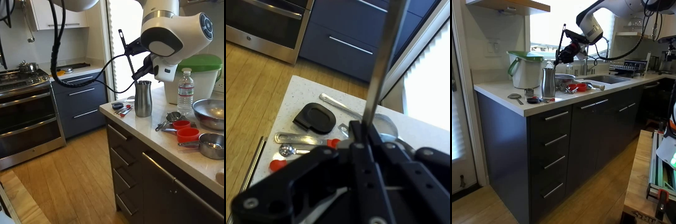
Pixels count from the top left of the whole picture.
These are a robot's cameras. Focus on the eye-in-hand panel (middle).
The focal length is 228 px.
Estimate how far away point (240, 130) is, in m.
1.353
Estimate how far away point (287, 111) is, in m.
0.400
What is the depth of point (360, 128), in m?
0.158
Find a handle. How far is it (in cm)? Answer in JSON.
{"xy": [383, 59], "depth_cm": 11.9}
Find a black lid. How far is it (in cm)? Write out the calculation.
Pixel: (317, 118)
Endpoints: (301, 110), (332, 129)
Size in pixels = sqrt((332 - 301)**2 + (129 - 110)**2) = 36 px
Real size ~ 6.3 cm
Depth = focal length * real size / size in pixels = 228 * 6.3 / 36 = 39.9 cm
